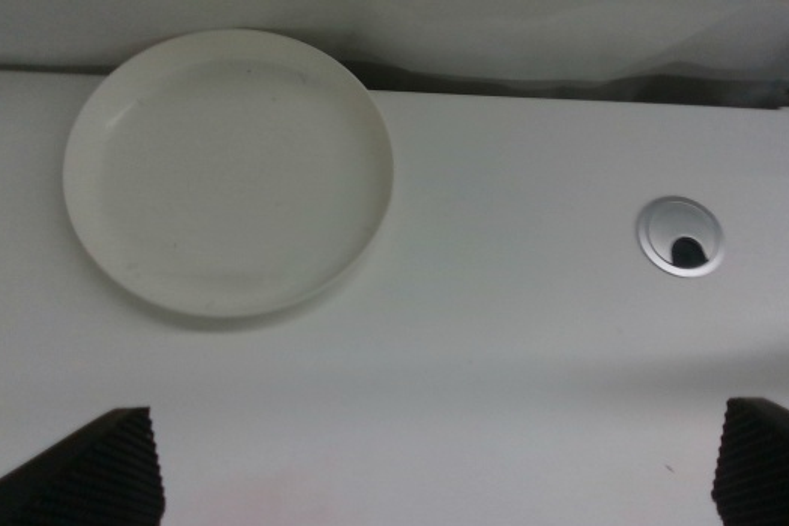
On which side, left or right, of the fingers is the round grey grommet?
I'm going with right.
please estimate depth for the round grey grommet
It's 428 mm away.
